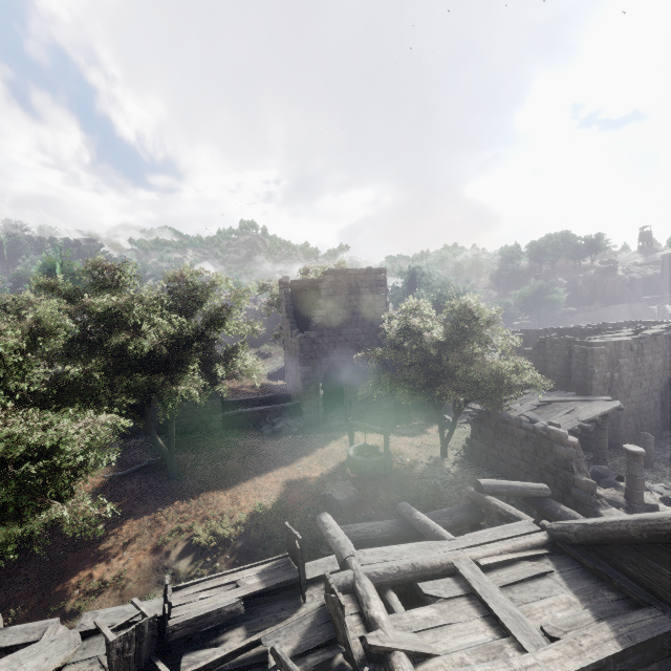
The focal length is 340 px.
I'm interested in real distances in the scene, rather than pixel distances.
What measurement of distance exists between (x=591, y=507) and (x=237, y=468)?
12.8m

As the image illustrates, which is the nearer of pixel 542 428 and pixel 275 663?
pixel 275 663

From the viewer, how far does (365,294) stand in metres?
21.2

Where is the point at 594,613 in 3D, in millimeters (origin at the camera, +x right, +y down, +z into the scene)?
(4215, 4521, 5449)

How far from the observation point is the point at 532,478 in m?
12.6

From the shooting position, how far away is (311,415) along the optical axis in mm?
20453

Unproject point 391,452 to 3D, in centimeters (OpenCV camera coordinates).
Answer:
(246, 513, 1473)

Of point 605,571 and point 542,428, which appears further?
point 542,428

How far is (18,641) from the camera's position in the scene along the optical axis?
5074mm

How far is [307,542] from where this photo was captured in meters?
10.5

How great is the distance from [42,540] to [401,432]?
1692 centimetres

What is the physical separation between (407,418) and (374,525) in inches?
606

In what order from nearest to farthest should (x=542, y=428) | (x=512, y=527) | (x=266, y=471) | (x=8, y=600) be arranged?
(x=512, y=527), (x=8, y=600), (x=542, y=428), (x=266, y=471)

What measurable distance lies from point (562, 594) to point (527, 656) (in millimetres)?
1755

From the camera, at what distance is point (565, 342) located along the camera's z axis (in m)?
21.2

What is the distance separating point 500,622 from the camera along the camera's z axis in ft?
17.5

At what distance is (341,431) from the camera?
19094 mm

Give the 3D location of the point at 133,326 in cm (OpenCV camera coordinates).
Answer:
(-622, -27, 1034)

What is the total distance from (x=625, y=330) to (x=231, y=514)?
29.5m

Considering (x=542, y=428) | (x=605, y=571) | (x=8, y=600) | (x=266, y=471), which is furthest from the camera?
(x=266, y=471)

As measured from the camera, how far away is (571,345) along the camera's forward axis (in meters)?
20.9

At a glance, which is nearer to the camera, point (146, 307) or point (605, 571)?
point (605, 571)

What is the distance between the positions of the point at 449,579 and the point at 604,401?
15511 mm
